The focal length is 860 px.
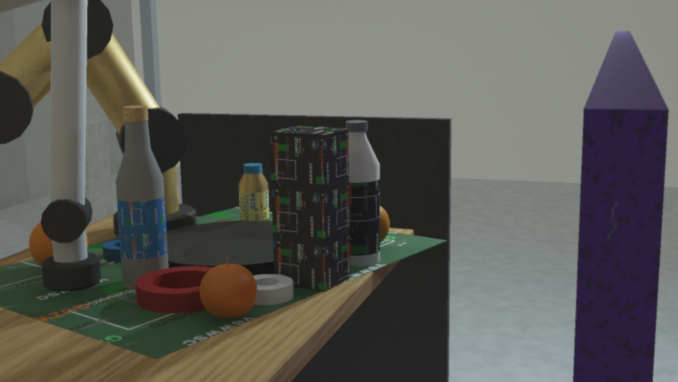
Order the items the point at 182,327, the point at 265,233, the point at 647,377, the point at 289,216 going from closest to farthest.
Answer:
the point at 647,377, the point at 182,327, the point at 289,216, the point at 265,233

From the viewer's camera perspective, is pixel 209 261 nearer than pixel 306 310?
No

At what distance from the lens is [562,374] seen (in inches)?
100.36

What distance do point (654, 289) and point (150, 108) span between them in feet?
3.884

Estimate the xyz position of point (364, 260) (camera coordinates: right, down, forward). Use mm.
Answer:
(35, 96, 1196)

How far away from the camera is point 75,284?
1.101 metres

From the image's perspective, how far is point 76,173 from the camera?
1093 millimetres

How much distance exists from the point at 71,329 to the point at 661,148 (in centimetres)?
86.1

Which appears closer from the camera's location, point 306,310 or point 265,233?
point 306,310

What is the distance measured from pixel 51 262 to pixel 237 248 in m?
0.281

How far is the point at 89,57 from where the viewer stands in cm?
128.0

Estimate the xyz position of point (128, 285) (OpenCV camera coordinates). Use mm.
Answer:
(-271, 121, 1113)

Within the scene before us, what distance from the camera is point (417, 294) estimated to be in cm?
169.1

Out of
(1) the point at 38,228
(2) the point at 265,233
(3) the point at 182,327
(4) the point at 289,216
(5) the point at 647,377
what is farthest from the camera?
(2) the point at 265,233

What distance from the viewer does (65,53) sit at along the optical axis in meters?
1.059

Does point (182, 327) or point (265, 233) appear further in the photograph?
point (265, 233)

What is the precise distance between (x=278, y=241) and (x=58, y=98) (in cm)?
32.6

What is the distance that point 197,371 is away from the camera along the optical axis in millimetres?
846

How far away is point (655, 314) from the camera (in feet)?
0.723

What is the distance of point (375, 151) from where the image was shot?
1661 mm

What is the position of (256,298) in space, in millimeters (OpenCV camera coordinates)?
(-100, 129, 1039)

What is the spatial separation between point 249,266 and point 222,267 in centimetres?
20.9

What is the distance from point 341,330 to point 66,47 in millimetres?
900
